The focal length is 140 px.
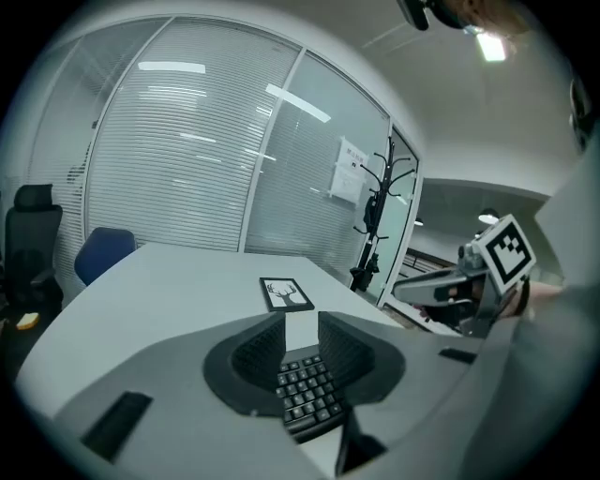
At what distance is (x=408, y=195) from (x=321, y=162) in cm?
149.0

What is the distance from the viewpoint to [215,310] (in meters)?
0.319

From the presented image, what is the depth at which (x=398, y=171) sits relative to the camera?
141.5cm

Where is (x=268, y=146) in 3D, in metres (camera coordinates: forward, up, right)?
(0.737, 0.558, -0.195)

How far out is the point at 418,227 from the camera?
15.186 ft

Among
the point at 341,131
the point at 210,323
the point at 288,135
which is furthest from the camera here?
the point at 341,131

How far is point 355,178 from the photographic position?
1048mm

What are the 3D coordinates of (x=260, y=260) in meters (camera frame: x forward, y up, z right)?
(0.756, -0.110, -0.228)

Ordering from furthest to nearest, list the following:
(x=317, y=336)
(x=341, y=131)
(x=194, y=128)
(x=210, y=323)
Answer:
(x=341, y=131) → (x=194, y=128) → (x=317, y=336) → (x=210, y=323)

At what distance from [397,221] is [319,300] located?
5.513 ft

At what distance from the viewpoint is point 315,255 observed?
1084mm

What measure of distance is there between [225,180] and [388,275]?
2.141 metres

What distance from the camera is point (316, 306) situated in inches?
18.14

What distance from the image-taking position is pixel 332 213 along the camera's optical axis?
105.1cm

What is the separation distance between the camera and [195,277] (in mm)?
425

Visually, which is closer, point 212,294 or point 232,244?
point 212,294

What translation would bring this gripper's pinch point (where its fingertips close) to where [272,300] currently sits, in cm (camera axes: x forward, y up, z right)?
(31.4, -13.9, -10.1)

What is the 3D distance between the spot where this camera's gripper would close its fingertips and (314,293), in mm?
460

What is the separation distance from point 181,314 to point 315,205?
920mm

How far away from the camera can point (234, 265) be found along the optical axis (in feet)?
2.002

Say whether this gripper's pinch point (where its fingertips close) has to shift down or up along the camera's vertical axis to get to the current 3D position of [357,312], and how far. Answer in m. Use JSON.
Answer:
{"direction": "down", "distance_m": 0.210}

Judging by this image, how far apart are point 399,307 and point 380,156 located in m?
2.766

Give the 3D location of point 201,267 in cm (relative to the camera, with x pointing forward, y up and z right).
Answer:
(50.4, -11.3, -41.3)

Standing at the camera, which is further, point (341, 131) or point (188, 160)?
point (341, 131)

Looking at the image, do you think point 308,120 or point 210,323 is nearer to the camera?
point 210,323

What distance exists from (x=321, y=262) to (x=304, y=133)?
0.951m

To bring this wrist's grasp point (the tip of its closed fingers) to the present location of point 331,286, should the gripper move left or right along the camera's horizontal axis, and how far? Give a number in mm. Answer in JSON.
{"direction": "right", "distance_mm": 132}
